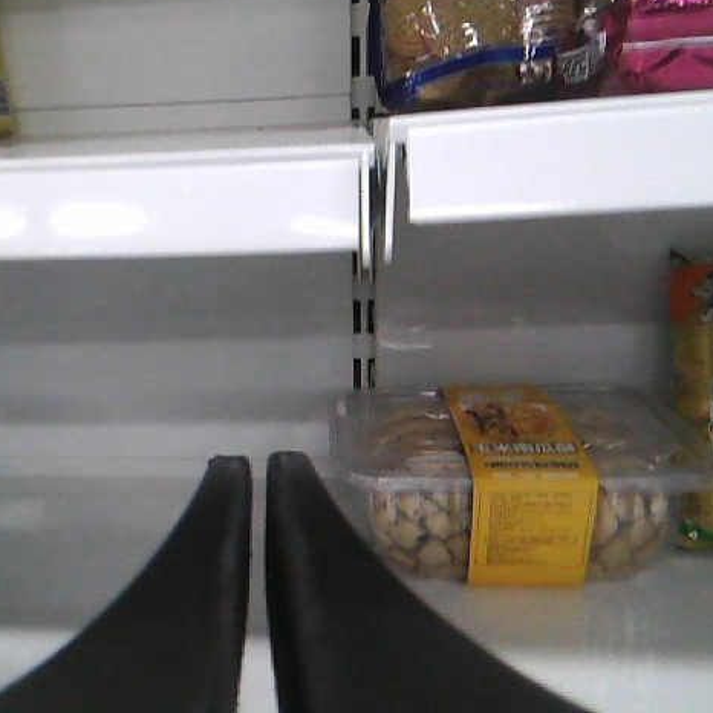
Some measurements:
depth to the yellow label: 45.4 cm
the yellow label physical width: 7.2 cm
